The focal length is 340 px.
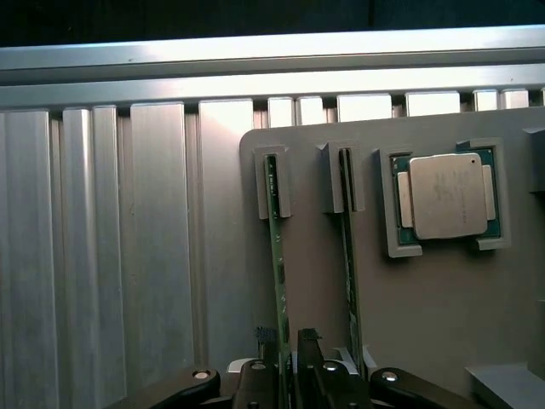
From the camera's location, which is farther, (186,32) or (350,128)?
(186,32)

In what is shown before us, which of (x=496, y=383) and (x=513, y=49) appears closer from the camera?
(x=496, y=383)

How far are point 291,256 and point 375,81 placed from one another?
112 millimetres

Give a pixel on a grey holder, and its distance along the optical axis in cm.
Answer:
[427,323], 18.3 cm

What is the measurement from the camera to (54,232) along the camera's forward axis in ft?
0.64

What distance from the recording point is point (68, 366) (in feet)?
0.63

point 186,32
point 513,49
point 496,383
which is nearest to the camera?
point 496,383

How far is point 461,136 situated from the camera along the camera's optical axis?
18.6cm

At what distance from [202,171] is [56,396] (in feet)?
0.51

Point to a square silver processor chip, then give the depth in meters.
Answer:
[448, 197], 0.170 meters

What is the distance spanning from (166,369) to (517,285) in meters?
0.20

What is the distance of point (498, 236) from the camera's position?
17.3cm

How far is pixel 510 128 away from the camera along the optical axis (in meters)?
0.19

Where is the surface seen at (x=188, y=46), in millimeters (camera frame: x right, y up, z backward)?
(-49, 95, -195)

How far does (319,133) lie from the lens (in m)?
0.19

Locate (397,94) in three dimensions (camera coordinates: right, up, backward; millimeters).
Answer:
(73, 67, -195)

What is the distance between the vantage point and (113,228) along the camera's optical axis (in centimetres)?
19.5

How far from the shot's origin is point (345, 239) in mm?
171
